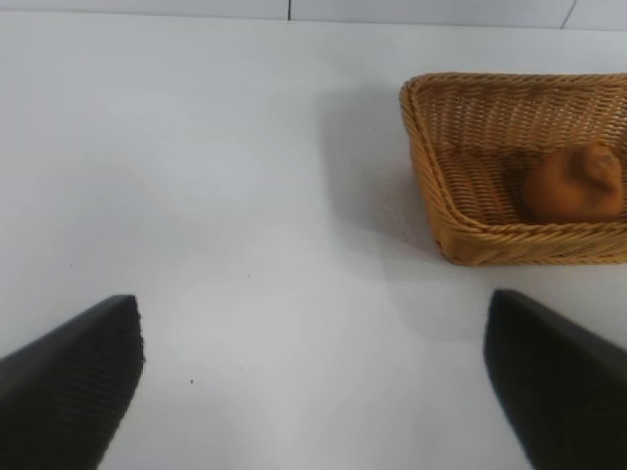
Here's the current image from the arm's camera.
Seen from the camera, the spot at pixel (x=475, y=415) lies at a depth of 0.365 m.
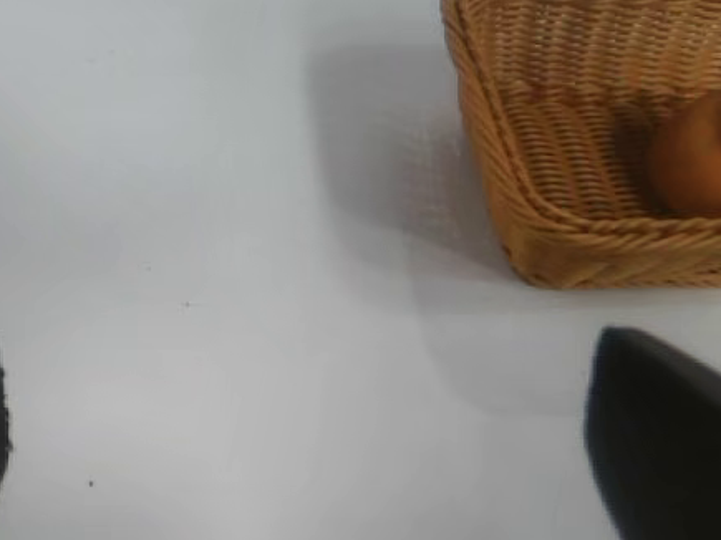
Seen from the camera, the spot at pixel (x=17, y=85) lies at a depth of 0.485 m.
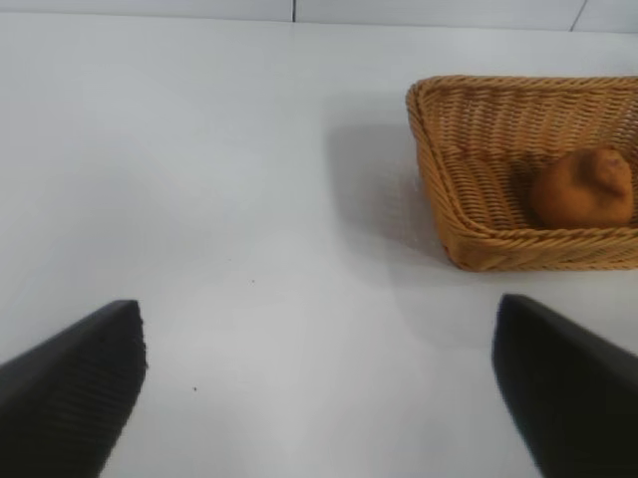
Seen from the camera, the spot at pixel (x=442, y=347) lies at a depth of 0.398 m.
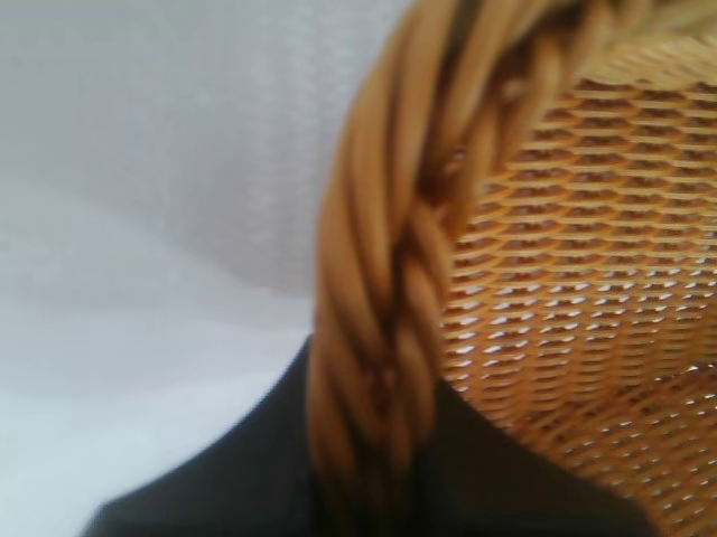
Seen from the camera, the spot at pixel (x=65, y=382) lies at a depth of 0.196 m.
